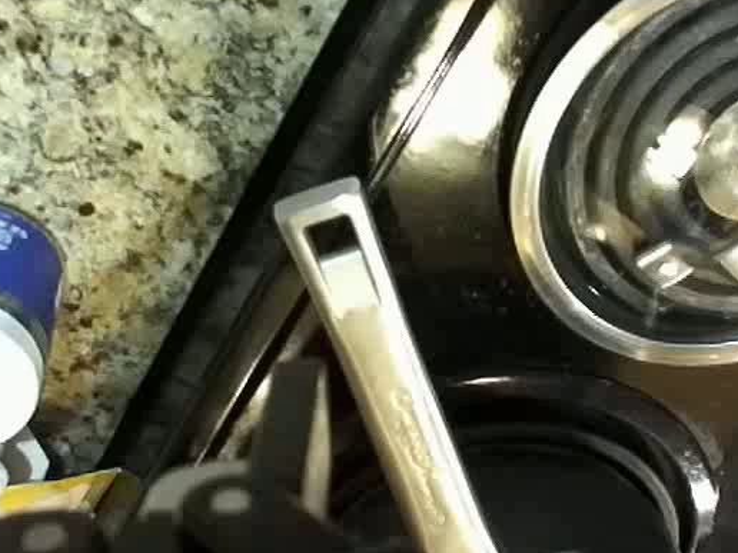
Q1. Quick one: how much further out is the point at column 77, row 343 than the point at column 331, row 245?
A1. Approximately 206 mm.

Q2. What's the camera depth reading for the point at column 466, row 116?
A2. Approximately 372 mm.

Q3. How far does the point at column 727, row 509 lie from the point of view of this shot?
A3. Approximately 527 mm.

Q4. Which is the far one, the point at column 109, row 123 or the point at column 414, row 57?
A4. The point at column 109, row 123.

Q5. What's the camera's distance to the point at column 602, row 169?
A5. Approximately 380 mm.

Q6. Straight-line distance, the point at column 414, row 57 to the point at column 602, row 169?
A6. Approximately 82 mm.

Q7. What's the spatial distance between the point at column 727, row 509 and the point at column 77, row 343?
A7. Approximately 329 mm.

